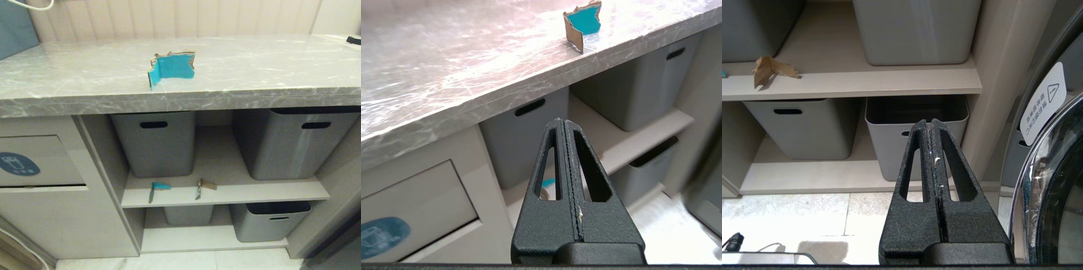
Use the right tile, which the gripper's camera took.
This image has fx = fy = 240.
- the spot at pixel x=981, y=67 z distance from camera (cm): 50.3
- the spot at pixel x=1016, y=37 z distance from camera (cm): 36.6
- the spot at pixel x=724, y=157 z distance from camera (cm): 76.4
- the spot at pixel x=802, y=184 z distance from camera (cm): 85.1
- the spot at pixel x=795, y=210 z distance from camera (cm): 82.4
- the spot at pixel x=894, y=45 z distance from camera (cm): 50.8
